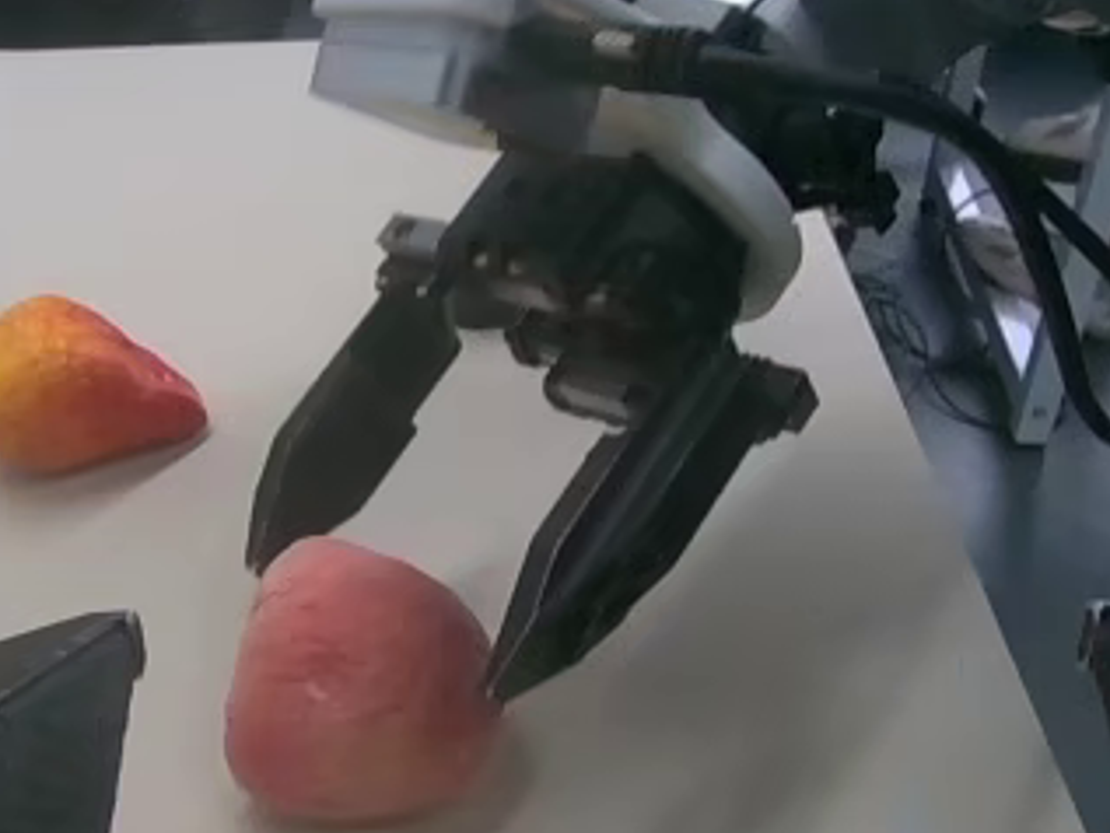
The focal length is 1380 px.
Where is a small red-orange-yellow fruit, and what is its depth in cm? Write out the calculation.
Position in the image: (362, 715)
Edges: (360, 551), (360, 820)
Size in the image = 820 - 551 = 269 px
True size ~ 5.6 cm
Distance = focal length * true size / size in the image = 1380 * 5.6 / 269 = 28.7 cm
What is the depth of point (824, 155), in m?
0.29
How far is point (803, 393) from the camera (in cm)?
28.1
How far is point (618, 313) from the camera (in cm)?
26.9
